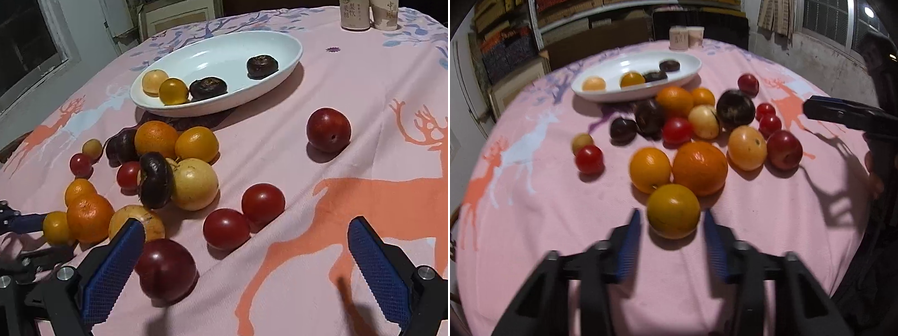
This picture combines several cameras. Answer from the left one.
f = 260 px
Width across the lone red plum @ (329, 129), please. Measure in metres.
approx. 0.038 m
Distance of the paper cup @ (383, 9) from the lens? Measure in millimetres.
approx. 411 mm
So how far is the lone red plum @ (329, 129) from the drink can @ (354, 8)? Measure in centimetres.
approx. 38.1 cm
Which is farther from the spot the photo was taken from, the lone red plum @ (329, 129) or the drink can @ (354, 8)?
the drink can
